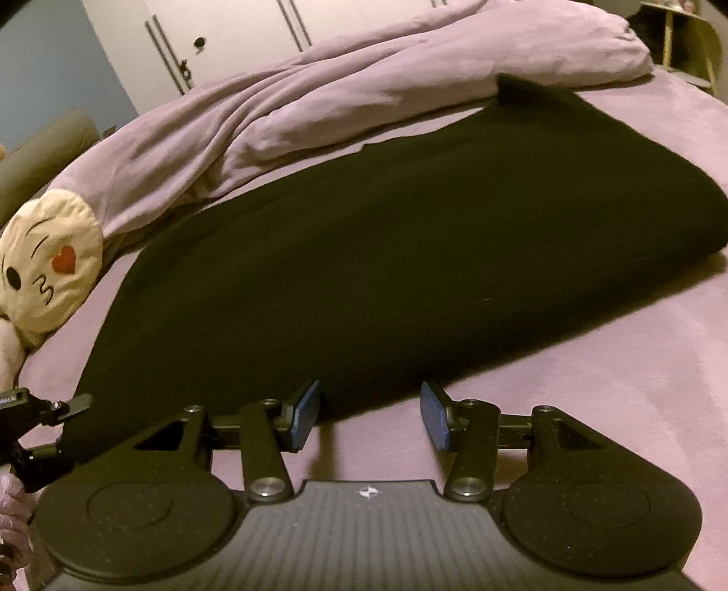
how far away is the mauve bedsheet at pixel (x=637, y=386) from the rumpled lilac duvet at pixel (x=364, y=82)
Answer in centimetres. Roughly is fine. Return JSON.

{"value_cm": 50}

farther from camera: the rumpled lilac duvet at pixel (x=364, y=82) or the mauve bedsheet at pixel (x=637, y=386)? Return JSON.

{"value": "rumpled lilac duvet"}

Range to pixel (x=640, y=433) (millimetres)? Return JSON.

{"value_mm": 107}

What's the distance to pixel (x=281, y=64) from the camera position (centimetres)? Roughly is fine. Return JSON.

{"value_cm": 63}

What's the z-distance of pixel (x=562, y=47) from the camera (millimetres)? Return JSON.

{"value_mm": 335}

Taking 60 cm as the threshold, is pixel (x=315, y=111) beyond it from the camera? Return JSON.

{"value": false}

